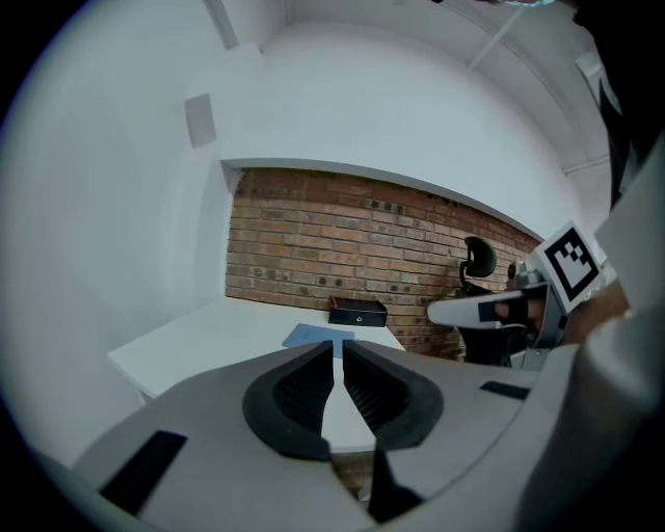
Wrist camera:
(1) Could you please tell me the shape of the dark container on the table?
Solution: It is a rectangular box.
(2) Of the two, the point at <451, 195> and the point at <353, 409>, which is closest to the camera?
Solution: the point at <353, 409>
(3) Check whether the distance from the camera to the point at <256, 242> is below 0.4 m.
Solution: nope
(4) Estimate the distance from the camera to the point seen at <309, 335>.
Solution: 0.508 m
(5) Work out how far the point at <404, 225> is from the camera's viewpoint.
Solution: 0.769 m
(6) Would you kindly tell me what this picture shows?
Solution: It shows a gripper's view of a white table with a few items on it, in front of a brick wall, with a hand-held device to the right.
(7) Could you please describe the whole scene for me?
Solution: A wide-angle view from a gripper looks across a room with white walls and a section of exposed brick. A white table holds a dark box and a flat blue item, and a dark chair stands near the brick wall. On the right, a hand is holding another device that carries a black-and-white square marker.
